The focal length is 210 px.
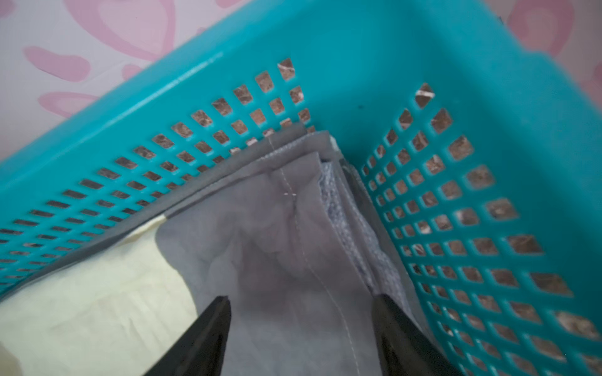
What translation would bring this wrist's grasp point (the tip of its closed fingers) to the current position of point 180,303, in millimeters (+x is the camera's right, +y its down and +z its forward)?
(-69, 12, 27)

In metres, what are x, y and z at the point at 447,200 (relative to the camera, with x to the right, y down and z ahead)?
(0.059, 0.004, 0.083)

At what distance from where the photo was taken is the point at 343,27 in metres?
0.080

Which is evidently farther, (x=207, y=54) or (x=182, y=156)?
(x=182, y=156)

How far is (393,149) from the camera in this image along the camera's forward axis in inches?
4.03

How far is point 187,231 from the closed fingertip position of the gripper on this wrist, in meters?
0.069

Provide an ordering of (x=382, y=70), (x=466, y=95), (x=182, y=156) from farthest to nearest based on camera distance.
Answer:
(x=182, y=156) → (x=382, y=70) → (x=466, y=95)

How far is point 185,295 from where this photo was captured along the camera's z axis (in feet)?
0.398

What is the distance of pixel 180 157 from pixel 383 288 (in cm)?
11.9

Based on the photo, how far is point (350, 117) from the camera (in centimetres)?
11.5

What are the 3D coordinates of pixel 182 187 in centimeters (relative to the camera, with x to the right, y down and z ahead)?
(-6.6, 0.0, 12.1)

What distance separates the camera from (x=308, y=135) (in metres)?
0.110

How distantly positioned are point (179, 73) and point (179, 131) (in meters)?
0.026

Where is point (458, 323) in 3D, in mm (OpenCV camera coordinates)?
(79, 62, 104)

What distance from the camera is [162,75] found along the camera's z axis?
0.260 ft

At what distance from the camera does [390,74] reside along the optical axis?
84 millimetres

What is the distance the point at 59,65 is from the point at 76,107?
0.051 metres

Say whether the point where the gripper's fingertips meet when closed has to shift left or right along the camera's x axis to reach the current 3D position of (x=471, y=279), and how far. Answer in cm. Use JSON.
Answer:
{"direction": "right", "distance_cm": 7.1}

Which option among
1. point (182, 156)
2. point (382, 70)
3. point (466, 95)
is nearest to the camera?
point (466, 95)

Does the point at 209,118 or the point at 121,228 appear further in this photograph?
the point at 121,228

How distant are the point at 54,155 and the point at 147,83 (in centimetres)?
4.8

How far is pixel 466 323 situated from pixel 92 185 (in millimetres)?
189

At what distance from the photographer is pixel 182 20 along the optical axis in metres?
0.183

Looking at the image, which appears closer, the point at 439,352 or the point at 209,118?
the point at 439,352

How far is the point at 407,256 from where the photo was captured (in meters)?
0.127

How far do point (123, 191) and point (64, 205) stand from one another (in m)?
0.029

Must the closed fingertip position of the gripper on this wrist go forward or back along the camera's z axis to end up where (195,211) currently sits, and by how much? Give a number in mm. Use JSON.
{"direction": "forward", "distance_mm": 19}
